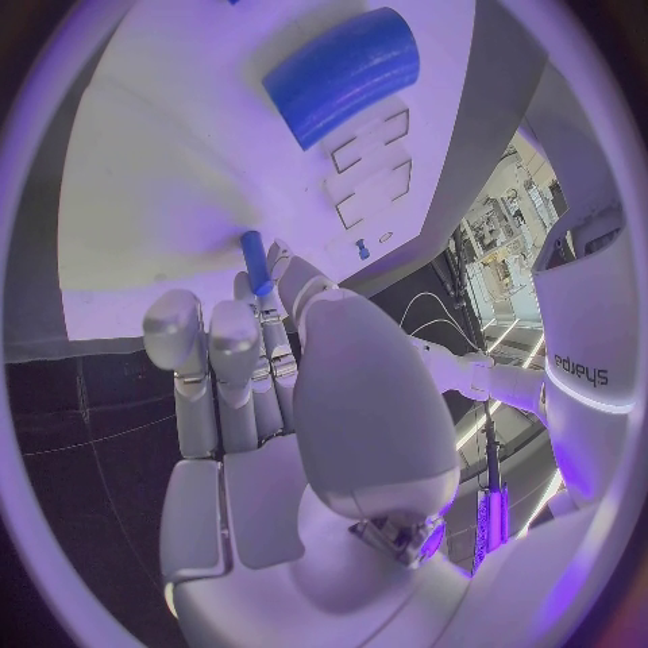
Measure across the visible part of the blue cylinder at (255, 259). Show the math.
Physical size ≈ 4.3 cm
Edge pixels: (248, 231), (264, 295)
Size in pixels = √((264 - 248)² + (295 - 231)²) = 66 px
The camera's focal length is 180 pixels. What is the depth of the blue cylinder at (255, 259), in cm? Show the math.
Depth = focal length · physical size / size in pixels = 180 · 4.3 / 66 = 11.7 cm
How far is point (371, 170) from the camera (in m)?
0.111
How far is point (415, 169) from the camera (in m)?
0.140
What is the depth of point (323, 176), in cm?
11.9
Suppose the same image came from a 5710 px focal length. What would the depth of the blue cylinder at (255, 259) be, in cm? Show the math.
Depth = focal length · physical size / size in pixels = 5710 · 4.3 / 66 = 372.0 cm
